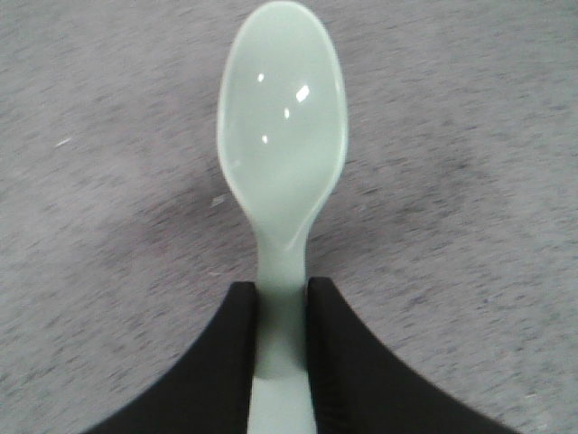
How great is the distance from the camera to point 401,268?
270mm

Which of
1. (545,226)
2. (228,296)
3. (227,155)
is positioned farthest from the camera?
(545,226)

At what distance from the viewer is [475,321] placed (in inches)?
10.46

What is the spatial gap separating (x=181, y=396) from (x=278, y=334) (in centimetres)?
4.7

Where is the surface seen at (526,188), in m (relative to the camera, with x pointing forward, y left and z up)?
(0.277, -0.152, 0.005)

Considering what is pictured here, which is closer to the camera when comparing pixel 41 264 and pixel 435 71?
pixel 41 264

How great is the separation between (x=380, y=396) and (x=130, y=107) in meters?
0.255

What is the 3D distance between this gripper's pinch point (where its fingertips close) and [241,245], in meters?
0.151

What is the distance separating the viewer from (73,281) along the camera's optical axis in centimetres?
26.3

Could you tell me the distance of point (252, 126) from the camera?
0.139 m

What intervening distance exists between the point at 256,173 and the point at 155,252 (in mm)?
153

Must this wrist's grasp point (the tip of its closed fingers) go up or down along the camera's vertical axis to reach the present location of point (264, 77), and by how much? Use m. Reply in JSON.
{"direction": "up", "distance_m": 0.068}

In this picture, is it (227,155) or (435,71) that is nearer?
(227,155)

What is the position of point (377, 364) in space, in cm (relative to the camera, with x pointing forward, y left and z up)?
(7.8, -1.7, -2.9)

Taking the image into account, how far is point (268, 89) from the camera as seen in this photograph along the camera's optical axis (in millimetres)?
140

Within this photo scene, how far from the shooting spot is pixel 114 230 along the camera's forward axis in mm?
269

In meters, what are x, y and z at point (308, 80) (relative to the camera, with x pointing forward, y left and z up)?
(0.141, -0.009, 0.037)

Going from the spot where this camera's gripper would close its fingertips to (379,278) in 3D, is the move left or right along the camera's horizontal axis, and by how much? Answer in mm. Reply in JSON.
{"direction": "right", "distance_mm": 60}

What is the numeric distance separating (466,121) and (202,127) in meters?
0.165

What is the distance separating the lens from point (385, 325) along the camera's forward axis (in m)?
0.264

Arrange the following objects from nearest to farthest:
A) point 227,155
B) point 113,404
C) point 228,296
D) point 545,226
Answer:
point 228,296 → point 227,155 → point 113,404 → point 545,226

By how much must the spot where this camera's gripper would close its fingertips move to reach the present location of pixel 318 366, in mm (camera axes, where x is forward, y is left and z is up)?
(-24, -8, -6)

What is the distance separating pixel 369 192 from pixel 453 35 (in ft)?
0.378

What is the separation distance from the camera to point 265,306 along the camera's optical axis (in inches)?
4.62

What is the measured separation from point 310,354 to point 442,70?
234mm

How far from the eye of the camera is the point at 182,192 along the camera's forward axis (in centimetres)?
27.4
